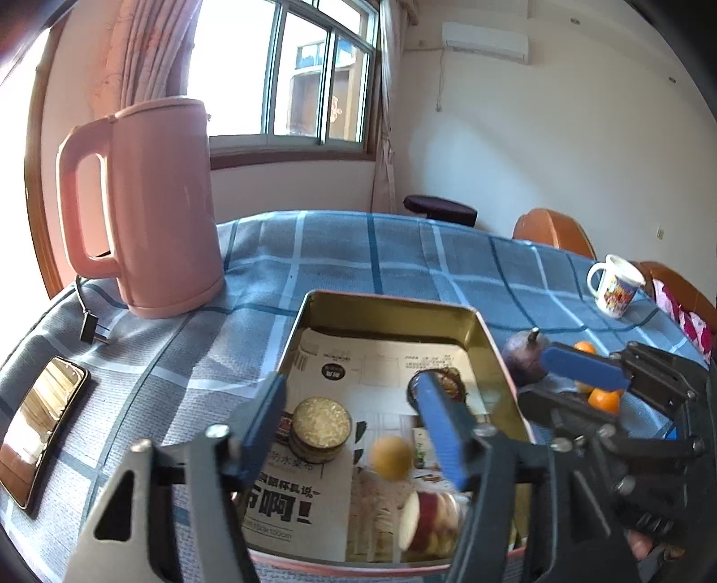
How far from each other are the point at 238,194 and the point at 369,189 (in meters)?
1.436

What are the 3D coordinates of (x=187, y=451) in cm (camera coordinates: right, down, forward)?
(-4.8, 4.3, 6.2)

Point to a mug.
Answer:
[616, 292]

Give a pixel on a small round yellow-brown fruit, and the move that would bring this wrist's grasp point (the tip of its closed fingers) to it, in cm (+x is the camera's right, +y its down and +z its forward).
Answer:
(392, 458), offset (2.3, 4.6, -0.1)

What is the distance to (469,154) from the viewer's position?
200.0 centimetres

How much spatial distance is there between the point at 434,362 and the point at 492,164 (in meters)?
2.460

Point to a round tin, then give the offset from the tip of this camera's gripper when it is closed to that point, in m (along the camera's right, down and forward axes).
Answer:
[321, 428], offset (-0.015, 0.030, 0.004)

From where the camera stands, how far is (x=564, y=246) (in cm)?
103.4

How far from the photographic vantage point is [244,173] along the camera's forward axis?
108.0cm

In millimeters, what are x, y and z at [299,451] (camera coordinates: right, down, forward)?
(-28, 80, 136)

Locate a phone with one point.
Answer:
[41,431]

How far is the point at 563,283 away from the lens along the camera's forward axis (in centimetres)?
39.4

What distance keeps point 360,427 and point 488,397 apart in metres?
0.099

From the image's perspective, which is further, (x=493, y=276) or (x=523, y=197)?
(x=523, y=197)

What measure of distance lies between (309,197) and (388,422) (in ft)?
5.322

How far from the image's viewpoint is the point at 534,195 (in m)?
1.876

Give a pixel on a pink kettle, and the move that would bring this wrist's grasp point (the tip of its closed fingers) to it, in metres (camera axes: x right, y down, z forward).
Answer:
(144, 211), offset (-0.201, -0.128, 0.068)

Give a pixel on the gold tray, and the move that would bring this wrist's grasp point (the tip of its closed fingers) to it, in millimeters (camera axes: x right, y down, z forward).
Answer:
(390, 302), offset (34, -39, 99)

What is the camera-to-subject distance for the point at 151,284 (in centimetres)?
23.2

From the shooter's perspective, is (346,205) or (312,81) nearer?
(312,81)

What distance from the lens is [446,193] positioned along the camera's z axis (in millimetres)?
2284

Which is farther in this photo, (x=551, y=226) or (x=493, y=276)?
(x=551, y=226)

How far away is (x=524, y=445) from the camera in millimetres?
67
